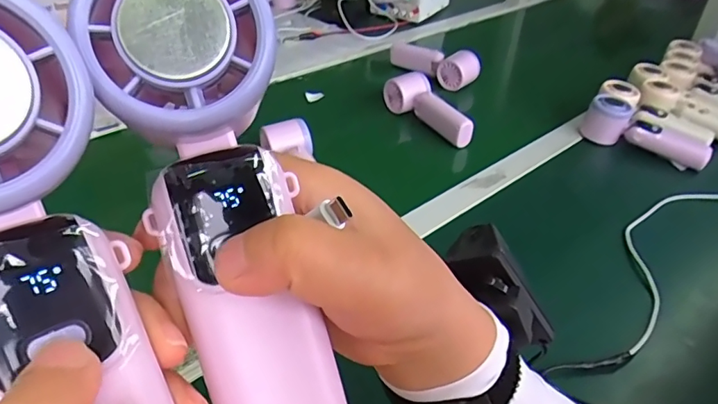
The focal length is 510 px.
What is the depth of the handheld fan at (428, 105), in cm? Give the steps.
Endpoints: (385, 82), (473, 130)
Physical size ≈ 15.1 cm
Size in pixels = sqrt((473 - 385)^2 + (130 - 82)^2) = 100 px
Distance = focal length * physical size / size in pixels = 510 * 15.1 / 100 = 77.0 cm
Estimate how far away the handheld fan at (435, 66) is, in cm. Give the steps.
Endpoints: (390, 61), (480, 71)
Physical size ≈ 16.4 cm
Size in pixels = sqrt((480 - 390)^2 + (71 - 61)^2) = 91 px
Distance = focal length * physical size / size in pixels = 510 * 16.4 / 91 = 91.9 cm
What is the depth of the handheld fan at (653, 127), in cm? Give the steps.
Endpoints: (584, 114), (712, 154)
Physical size ≈ 19.5 cm
Size in pixels = sqrt((712 - 584)^2 + (154 - 114)^2) = 134 px
Distance = focal length * physical size / size in pixels = 510 * 19.5 / 134 = 74.2 cm
